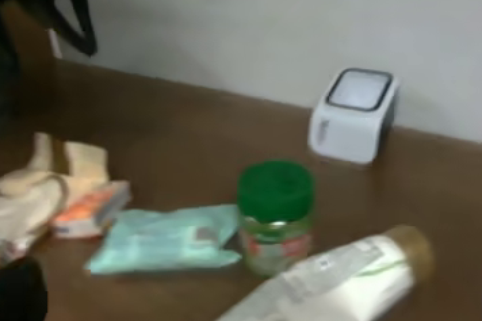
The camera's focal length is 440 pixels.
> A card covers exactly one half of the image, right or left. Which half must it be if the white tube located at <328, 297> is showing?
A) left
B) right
A
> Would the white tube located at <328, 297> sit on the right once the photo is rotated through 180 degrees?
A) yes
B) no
B
